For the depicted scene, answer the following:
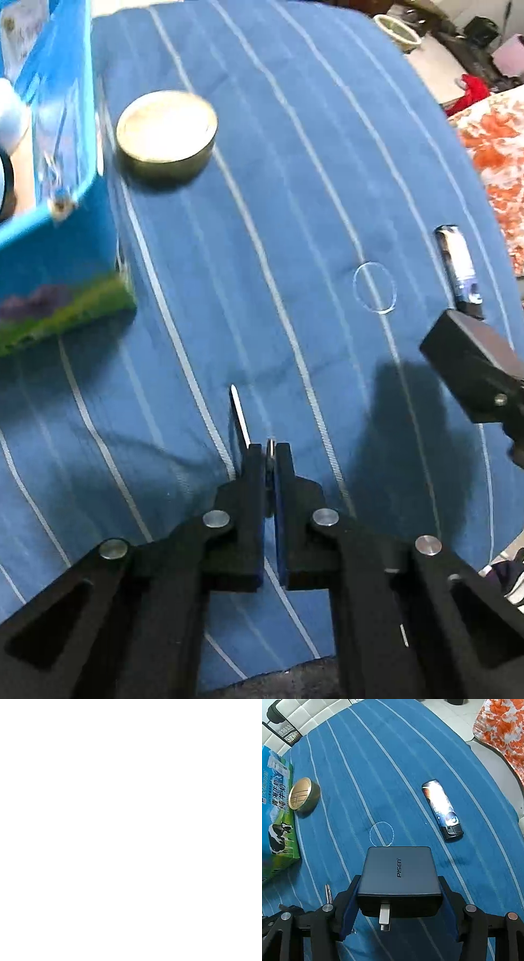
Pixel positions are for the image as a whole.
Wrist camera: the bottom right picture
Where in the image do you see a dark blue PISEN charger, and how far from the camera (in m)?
(400, 872), 0.108 m

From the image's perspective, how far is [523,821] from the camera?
70.9 cm

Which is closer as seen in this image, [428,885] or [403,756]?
[428,885]

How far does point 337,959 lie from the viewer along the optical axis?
0.041 m

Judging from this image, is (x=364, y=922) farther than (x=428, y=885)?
Yes

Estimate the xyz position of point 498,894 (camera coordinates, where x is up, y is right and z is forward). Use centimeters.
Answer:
(-8.0, 13.5, 14.3)

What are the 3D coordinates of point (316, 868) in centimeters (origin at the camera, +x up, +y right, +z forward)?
(-6.1, -12.5, 21.4)

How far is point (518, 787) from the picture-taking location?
0.411m

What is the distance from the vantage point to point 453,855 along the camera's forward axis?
0.557 feet

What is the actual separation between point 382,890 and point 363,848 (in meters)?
0.114

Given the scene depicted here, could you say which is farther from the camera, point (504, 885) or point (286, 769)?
point (286, 769)

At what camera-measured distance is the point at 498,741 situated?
40.3 centimetres

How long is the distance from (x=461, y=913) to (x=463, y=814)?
5.46 inches

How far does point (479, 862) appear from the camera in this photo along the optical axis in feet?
0.523

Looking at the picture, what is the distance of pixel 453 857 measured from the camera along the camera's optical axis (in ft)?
0.554

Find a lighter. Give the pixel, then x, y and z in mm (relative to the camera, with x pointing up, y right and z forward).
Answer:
(443, 809), at (26, 61, 177)

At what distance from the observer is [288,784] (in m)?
0.254

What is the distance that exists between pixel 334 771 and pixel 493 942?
14.77 inches

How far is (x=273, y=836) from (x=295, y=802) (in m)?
0.078
